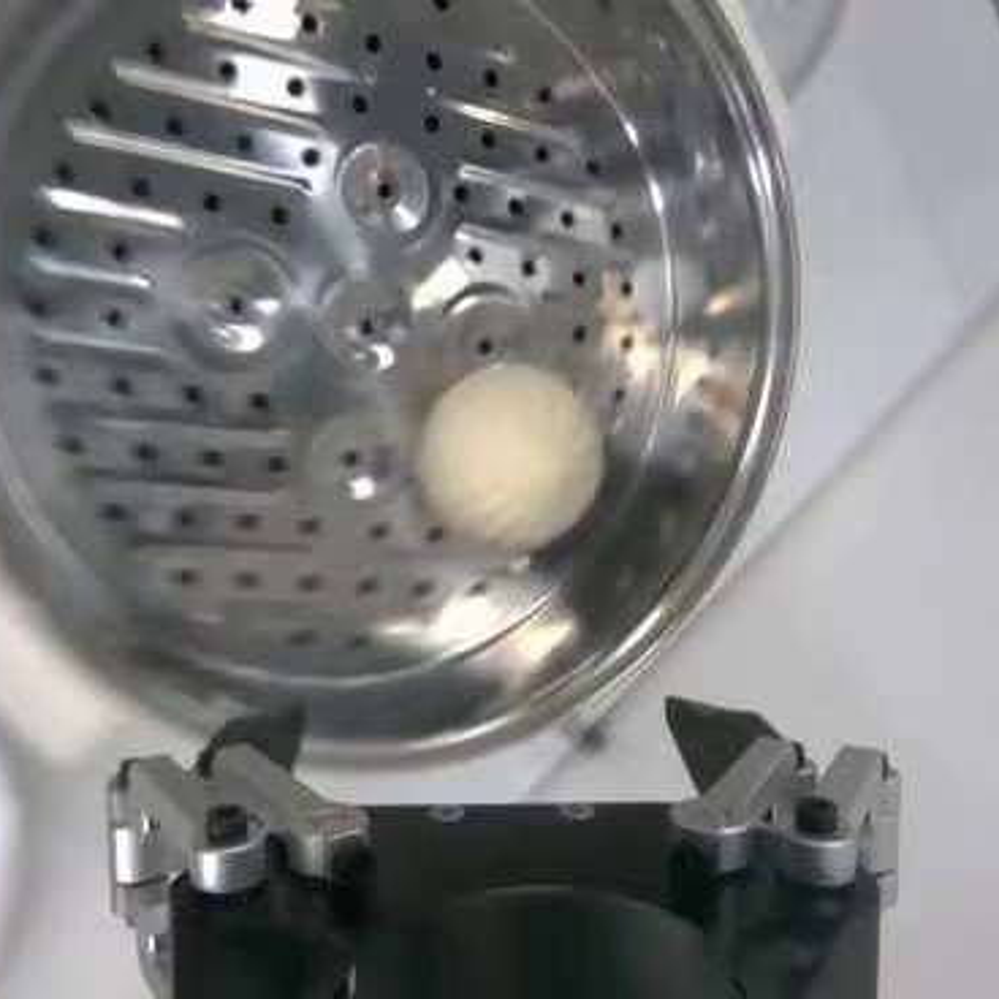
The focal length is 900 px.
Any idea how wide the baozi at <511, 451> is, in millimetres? 69 mm
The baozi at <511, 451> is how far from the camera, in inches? 12.8 in
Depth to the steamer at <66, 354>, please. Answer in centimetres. 30.8 cm
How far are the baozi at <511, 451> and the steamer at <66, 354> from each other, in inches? 6.3 in
